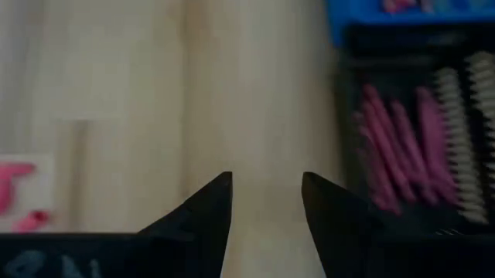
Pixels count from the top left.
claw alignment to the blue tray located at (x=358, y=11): 5.7 cm to the right, 7.8 cm up
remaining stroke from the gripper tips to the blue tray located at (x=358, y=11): 7.5 cm
